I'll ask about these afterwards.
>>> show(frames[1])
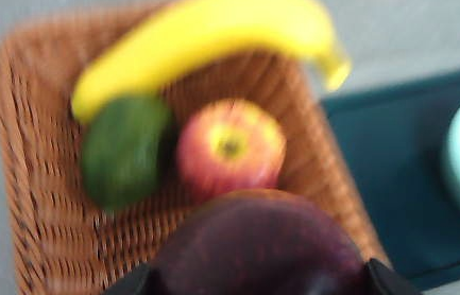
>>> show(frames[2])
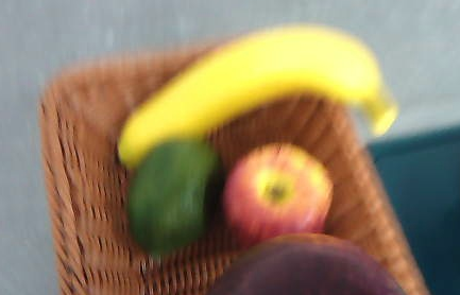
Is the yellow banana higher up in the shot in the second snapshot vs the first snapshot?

No.

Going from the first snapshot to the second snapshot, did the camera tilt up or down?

Up.

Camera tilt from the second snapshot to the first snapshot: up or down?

Down.

